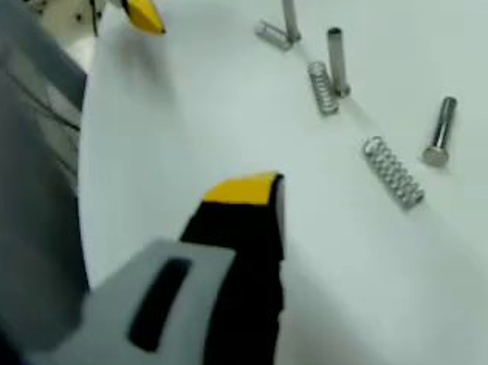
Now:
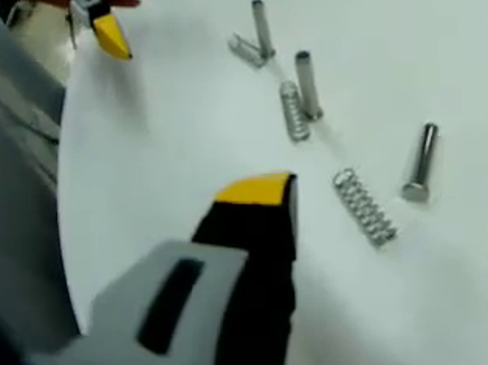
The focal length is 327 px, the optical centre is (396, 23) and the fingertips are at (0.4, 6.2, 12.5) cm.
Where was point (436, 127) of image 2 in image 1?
[454, 100]
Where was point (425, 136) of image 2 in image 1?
[444, 108]
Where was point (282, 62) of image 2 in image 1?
[309, 45]
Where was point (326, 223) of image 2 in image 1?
[355, 189]
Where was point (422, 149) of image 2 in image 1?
[441, 119]
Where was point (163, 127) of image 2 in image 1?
[189, 105]
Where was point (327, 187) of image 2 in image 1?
[357, 156]
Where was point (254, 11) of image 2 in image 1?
out of view
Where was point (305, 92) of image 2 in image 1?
[334, 69]
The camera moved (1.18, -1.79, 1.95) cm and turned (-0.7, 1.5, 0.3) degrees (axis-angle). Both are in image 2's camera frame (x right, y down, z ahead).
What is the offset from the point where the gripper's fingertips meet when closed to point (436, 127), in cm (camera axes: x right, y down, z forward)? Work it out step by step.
In image 1: (454, 100)
Lens distortion: small
Without the rotation = (454, 100) rotated by (0.7, -1.5, -0.3) degrees = (445, 95)
Disparity in y = 95 − 127 = -32 px
Pixels from centre = 95 − 23 = 72 px
Depth = (focal length × move down − pixels from centre × move ahead) / disparity = (327 × (-1.79) − 72 × 1.95) / (-32) = (-585.33 − 140.4) / (-32) = -725.73 / (-32) = 22.7 cm
Right of the camera ≈ 2.9 cm
Down from the camera ≈ 7.5 cm
From the fingertips = (right, down, depth) − fingertips = (2.9, 7.5, 22.7) − (0.4, 6.2, 12.5) = (2.5, 1.3, 10.2) cm
Between the fingers? no
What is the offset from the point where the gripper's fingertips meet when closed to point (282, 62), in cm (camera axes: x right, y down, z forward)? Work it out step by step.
In image 1: (309, 45)
Lens distortion: too large to triangulate
Depth ≈ 29.3 cm
Right of the camera ≈ -10.7 cm
Down from the camera ≈ 3.7 cm
From the fingertips = (right, down, depth) − fingertips = (-10.7, 3.7, 29.3) − (0.4, 6.2, 12.5) = (-11.1, -2.5, 16.8) cm
Between the fingers? no
